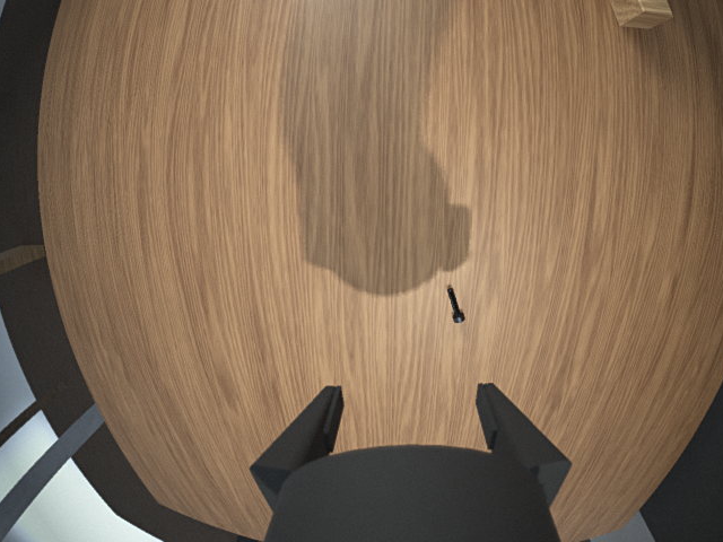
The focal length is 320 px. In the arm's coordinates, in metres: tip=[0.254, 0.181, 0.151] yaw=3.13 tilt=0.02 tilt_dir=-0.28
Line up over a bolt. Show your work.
Bolt: pixel (458, 314)
Going straight down, the gripper lands at: (410, 304)
Gap right in the image: about 0.037 m
Gap up in the image: about -0.007 m
Image right, in the arm's axes = (cos(yaw), sin(yaw)) = (cos(3.13), sin(3.13)) = (-1.000, 0.012)
Image up, in the arm's axes = (-sin(yaw), cos(yaw)) = (-0.012, -1.000)
Move = gap right * image right + gap up * image up = 0.037 * (-1.000, 0.012) + (-0.007) * (-0.012, -1.000) = (-0.037, 0.007) m
New position = tip + move = (0.254, 0.181) + (-0.037, 0.007) = (0.217, 0.188) m
Distance to move = sqrt((-0.037)^2 + 0.007^2) = 0.038 m
Already lined up (within 0.02 m)? 0.038 >= 0.02, so no
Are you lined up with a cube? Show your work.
Cube: pixel (641, 12)
Going straight down, the gripper lands at: (410, 304)
Gap right in the image: about 0.185 m
Gap up in the image: about 0.246 m
Image right, in the arm's axes = (cos(yaw), sin(yaw)) = (cos(3.13), sin(3.13)) = (-1.000, 0.012)
Image up, in the arm's axes = (-sin(yaw), cos(yaw)) = (-0.012, -1.000)
Move = gap right * image right + gap up * image up = 0.185 * (-1.000, 0.012) + 0.246 * (-0.012, -1.000) = (-0.188, -0.244) m
New position = tip + move = (0.254, 0.181) + (-0.188, -0.244) = (0.066, -0.063) m
Distance to move = sqrt((-0.188)^2 + (-0.244)^2) = 0.308 m
Lined up (within 0.02 m)? 0.308 >= 0.02, so no
